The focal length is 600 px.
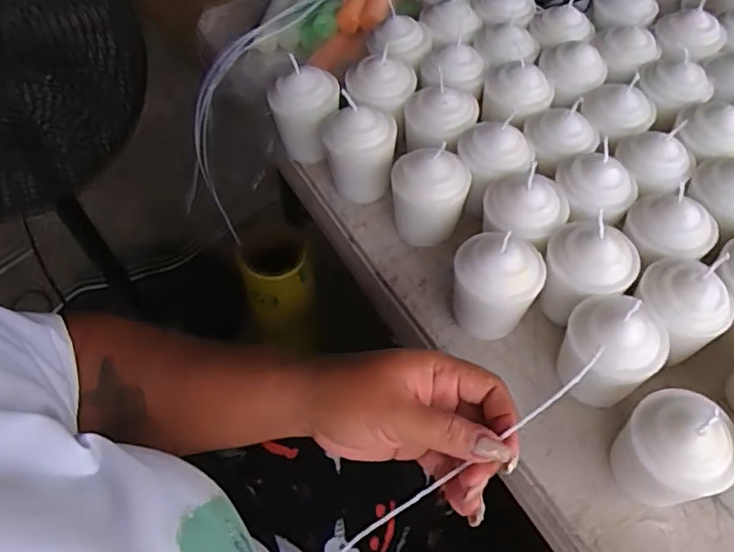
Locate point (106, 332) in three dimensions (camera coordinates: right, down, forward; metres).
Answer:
(-0.168, 0.036, 0.388)

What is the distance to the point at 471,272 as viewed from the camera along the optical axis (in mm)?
384

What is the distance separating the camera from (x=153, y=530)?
0.247 m

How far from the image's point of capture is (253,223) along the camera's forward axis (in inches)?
32.68

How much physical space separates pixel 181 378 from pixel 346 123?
8.68 inches

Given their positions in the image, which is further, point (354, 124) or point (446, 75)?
point (446, 75)

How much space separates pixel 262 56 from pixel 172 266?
33.16 inches

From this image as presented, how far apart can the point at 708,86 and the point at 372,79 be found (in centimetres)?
27.7

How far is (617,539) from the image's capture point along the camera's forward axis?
1.151 ft

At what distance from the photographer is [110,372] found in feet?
1.210

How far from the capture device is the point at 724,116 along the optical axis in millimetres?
457

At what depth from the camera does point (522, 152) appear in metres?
0.452

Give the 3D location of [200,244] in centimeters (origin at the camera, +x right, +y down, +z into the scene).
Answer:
(-38.0, -7.2, 137.7)

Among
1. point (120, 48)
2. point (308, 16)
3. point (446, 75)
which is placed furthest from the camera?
point (120, 48)

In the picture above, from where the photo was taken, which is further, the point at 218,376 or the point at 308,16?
the point at 308,16

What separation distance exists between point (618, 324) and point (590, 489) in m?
0.104

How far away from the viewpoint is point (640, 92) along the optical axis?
48.1cm

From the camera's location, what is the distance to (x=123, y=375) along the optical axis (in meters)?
0.366

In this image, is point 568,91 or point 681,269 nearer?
point 681,269

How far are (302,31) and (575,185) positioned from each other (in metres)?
0.333

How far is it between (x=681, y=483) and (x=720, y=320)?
10.8 cm

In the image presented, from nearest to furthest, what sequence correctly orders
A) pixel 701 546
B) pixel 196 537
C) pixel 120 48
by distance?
1. pixel 196 537
2. pixel 701 546
3. pixel 120 48

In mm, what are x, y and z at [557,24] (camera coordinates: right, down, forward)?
(171, -225, 540)
